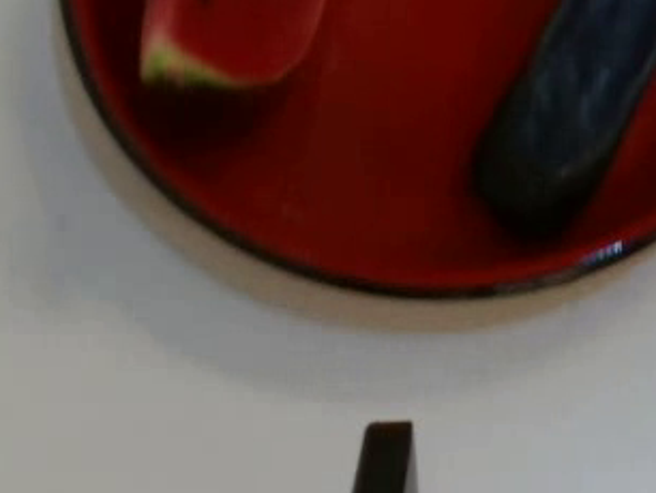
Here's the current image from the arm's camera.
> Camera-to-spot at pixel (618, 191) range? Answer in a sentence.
The estimated depth of the spot at pixel (618, 191) from the camera is 40.4 centimeters.
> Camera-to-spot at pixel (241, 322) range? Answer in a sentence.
The estimated depth of the spot at pixel (241, 322) from the camera is 41.5 centimeters.
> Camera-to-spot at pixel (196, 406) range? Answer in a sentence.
The estimated depth of the spot at pixel (196, 406) from the camera is 40.7 centimeters.
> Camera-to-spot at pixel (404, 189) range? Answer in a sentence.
The estimated depth of the spot at pixel (404, 189) from the camera is 42.0 centimeters.
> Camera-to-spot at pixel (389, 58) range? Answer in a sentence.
The estimated depth of the spot at pixel (389, 58) from the camera is 43.7 centimeters.
